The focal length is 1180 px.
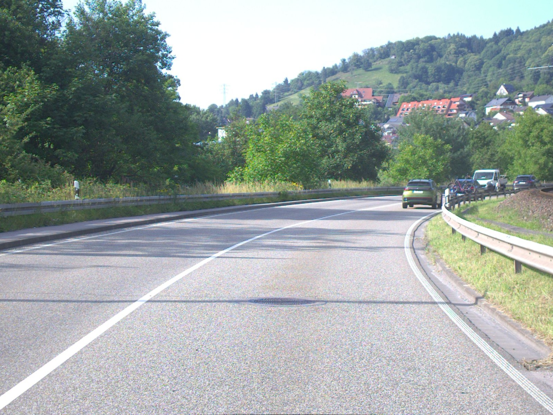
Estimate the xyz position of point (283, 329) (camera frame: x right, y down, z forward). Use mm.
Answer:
(77, 1270, 12420)

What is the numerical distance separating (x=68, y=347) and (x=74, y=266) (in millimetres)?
9278

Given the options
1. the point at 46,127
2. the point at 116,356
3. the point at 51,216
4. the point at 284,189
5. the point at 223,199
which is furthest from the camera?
the point at 284,189

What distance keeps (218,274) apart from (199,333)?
6.97 m

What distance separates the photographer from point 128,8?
48.9 m

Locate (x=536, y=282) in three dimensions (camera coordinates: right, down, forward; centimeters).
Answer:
(333, 95, 1512)

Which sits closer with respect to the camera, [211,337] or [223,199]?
[211,337]

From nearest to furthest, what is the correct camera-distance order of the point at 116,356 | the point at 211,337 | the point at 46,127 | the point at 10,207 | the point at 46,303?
the point at 116,356 → the point at 211,337 → the point at 46,303 → the point at 10,207 → the point at 46,127

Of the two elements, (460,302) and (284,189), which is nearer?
(460,302)

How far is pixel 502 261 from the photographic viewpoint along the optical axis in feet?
60.2

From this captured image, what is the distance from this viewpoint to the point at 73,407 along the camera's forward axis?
317 inches

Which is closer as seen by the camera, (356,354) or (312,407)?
(312,407)

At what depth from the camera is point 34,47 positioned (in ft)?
147

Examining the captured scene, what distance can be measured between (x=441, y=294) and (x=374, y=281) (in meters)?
1.94

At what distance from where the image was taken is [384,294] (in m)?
16.4

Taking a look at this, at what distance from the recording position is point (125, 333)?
11.7 m

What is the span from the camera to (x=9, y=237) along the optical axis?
26.2m

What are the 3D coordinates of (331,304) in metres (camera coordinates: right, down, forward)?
(0.69, 1.20, 14.80)

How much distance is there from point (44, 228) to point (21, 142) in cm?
1000

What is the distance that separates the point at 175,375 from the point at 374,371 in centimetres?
163

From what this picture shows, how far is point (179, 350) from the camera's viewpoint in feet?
35.1

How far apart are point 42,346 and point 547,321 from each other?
16.5 ft

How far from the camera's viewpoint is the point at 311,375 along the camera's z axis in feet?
31.0
